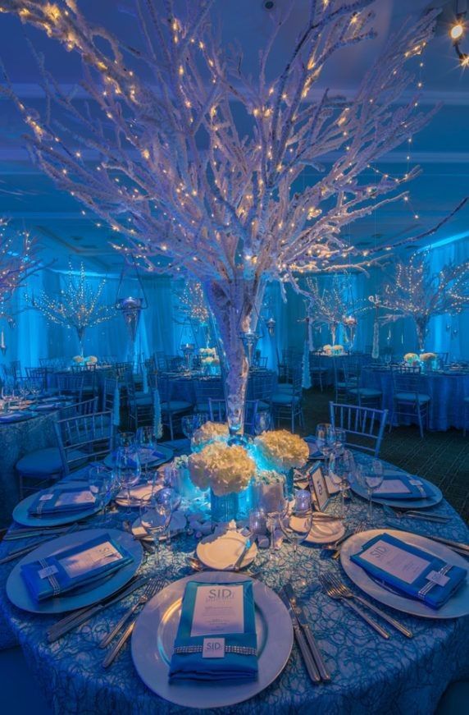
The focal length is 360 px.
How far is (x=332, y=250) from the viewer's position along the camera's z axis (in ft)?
5.98

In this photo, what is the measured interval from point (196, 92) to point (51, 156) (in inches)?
25.1

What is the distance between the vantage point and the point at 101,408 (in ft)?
23.1

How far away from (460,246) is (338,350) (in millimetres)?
3762

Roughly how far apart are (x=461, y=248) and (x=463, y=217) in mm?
1804

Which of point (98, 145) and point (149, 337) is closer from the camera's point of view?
point (98, 145)

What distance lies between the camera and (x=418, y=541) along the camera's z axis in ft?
3.99

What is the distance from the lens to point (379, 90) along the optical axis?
141cm

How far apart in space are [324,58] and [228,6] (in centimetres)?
213

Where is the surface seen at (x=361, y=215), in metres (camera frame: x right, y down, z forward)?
(0.62, -0.69, 1.75)

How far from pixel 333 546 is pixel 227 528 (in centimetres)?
37

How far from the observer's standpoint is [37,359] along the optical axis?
9.39m

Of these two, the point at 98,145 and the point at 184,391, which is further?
the point at 184,391

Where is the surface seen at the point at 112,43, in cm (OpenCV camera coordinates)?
(-35, -91, 105)

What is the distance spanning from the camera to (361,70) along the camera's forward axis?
10.4 feet

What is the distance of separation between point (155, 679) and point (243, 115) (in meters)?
4.28

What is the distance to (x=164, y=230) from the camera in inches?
56.1

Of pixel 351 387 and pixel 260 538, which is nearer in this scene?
pixel 260 538

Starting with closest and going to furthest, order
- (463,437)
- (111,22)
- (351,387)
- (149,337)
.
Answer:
1. (111,22)
2. (463,437)
3. (351,387)
4. (149,337)

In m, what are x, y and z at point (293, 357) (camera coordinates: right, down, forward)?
(1.38, 0.00, 8.41)

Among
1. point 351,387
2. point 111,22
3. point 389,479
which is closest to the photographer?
point 389,479

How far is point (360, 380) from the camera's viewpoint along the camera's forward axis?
21.7 feet

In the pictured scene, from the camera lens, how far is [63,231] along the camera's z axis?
7.62 m
